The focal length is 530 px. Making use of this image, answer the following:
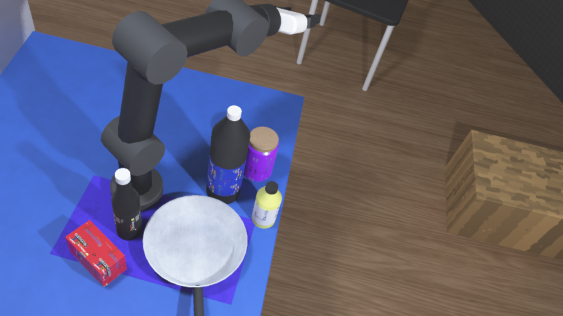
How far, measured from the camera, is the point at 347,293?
2.08 meters

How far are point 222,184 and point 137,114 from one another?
0.974 ft

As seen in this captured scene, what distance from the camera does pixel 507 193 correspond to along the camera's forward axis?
2.15 metres

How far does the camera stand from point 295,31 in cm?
122.2

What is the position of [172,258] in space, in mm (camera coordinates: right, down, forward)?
(-254, 235, 1235)

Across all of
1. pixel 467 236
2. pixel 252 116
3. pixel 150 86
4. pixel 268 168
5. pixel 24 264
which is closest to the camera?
pixel 150 86

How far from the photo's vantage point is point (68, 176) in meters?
1.33

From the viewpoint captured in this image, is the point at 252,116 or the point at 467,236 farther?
the point at 467,236

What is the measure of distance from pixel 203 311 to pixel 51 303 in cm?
32.8

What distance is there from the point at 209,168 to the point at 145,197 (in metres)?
0.17

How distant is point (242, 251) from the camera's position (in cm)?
124.2

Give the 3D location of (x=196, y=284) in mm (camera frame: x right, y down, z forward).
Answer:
(-191, 285, 1190)

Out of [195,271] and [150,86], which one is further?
[195,271]

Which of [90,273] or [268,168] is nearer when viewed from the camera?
[90,273]

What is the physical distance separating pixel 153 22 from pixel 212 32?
0.13 meters

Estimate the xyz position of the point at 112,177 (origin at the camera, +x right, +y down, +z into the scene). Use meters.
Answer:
(-0.417, 0.047, 1.308)

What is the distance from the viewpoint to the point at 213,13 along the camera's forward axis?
109.0 cm

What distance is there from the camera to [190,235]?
4.195 ft

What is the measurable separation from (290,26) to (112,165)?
581 mm

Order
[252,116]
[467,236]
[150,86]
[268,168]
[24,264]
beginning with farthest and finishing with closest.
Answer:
1. [467,236]
2. [252,116]
3. [268,168]
4. [24,264]
5. [150,86]

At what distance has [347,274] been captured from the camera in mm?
2134

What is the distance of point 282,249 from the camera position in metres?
2.15

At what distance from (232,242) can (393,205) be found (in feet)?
4.12
